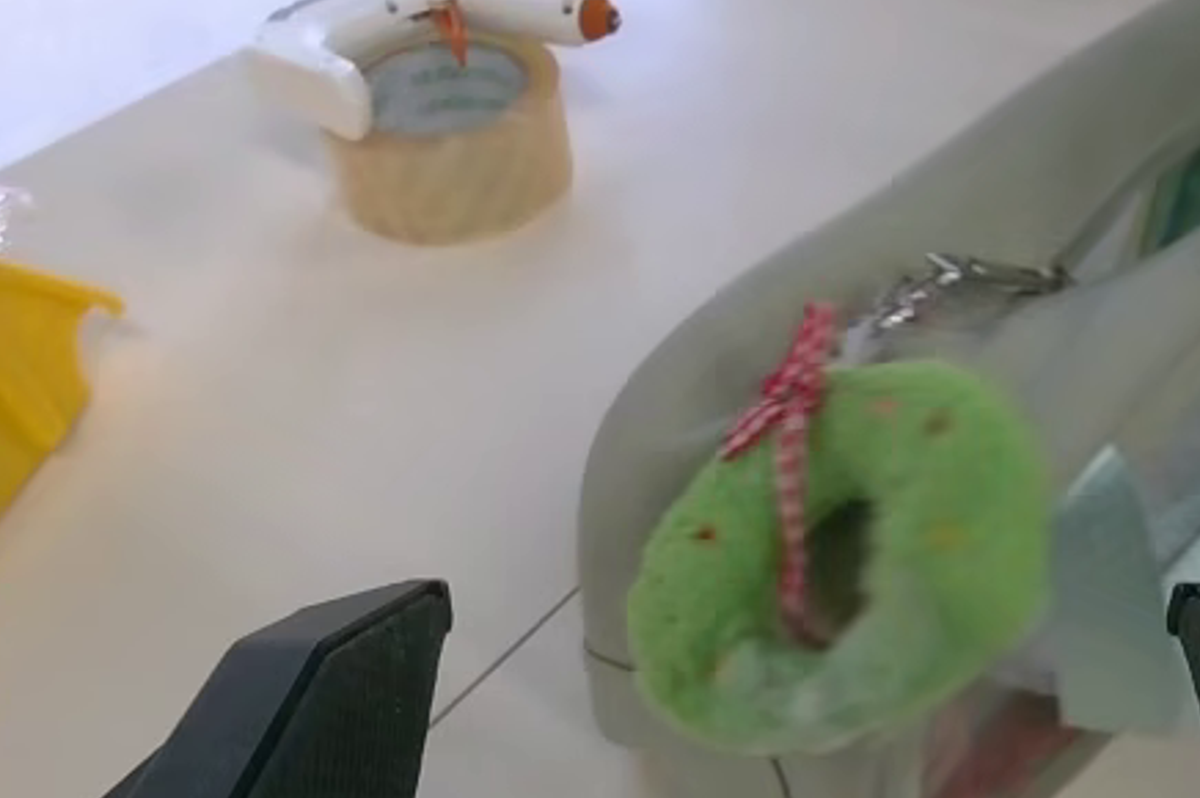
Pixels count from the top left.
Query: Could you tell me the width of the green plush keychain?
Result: Roughly 6.6 centimetres.
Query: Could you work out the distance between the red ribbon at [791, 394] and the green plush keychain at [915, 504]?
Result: Roughly 2.7 centimetres.
